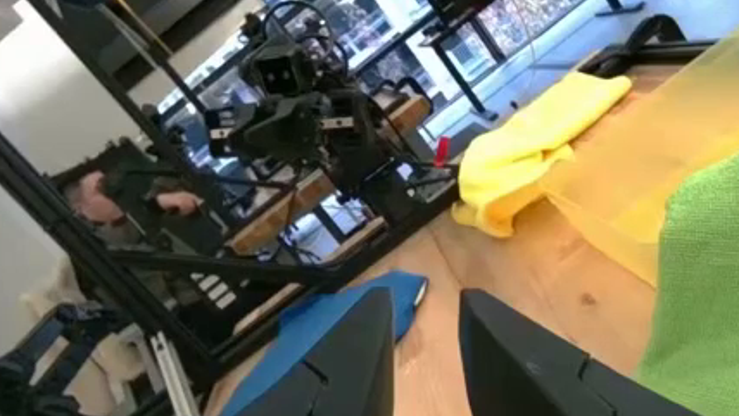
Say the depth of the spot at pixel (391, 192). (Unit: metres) 0.763 m
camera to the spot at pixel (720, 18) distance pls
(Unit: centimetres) 284.8 cm
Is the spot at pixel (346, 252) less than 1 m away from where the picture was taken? yes
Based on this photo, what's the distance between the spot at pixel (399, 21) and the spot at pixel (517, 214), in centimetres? 321.8 cm
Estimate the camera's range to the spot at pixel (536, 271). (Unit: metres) 0.484 m
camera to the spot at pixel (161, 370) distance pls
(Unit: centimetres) 75.9 cm
